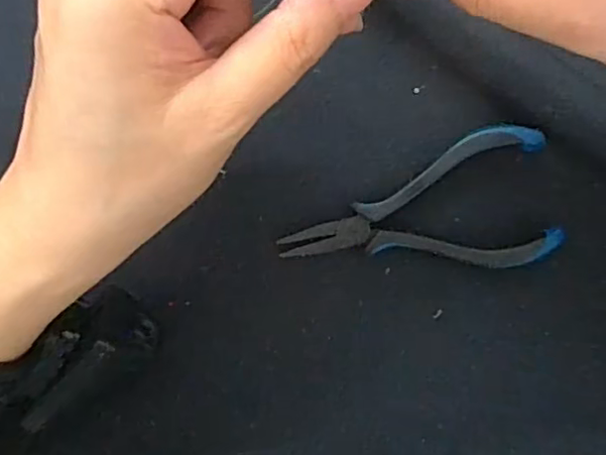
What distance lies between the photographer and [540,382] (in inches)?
12.09

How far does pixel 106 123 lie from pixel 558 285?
0.763ft

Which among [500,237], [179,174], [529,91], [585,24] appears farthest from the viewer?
[500,237]

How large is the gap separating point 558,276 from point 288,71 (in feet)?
0.635

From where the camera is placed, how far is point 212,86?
6.64 inches

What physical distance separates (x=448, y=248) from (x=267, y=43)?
0.137 metres

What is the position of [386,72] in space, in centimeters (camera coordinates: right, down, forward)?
(3.7, -6.9, 27.0)

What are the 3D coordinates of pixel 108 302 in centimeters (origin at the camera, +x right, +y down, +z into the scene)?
(-8.2, 3.1, 25.5)

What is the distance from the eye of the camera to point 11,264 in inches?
7.24

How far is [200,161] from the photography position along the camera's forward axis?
17.6 cm

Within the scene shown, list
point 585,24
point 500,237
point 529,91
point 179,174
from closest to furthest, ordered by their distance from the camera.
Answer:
1. point 585,24
2. point 179,174
3. point 529,91
4. point 500,237

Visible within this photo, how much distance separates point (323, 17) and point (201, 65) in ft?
0.120

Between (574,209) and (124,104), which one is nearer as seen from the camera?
(124,104)

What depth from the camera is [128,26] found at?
15.0 centimetres

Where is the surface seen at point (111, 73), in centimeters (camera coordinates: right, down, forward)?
(-4.8, -3.9, 15.3)

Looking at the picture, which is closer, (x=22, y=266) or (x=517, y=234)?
(x=22, y=266)

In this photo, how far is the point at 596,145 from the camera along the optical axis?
26.5 cm

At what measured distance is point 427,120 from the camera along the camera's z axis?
0.275m

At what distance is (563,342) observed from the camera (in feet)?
0.995

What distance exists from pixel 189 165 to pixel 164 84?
25 millimetres

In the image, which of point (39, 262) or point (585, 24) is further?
point (39, 262)

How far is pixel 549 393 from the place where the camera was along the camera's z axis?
1.003 feet

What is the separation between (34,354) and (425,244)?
6.41 inches
